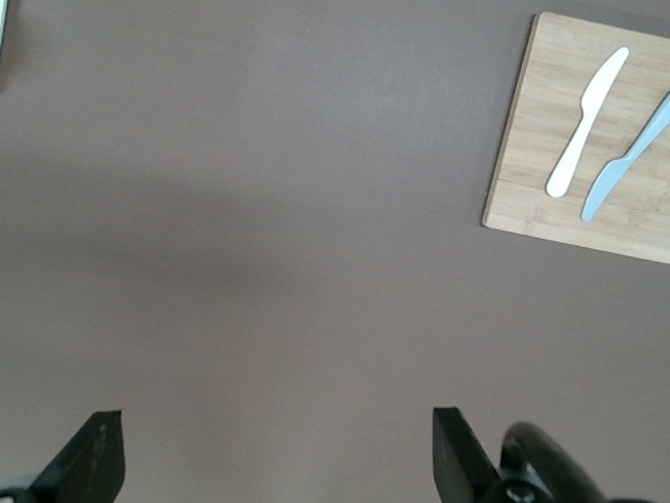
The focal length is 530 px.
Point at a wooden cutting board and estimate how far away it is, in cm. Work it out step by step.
Location: (654, 217)
Opposite edges: (612, 251), (656, 37)
Size in pixels = √((656 − 612)² + (251 − 37)²) = 218 px
Actual size ≈ 23.9 cm
Depth = focal length × actual size / size in pixels = 530 × 23.9 / 218 = 58.1 cm
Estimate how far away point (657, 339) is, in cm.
63.3
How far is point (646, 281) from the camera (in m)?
0.620
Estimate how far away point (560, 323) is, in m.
0.628
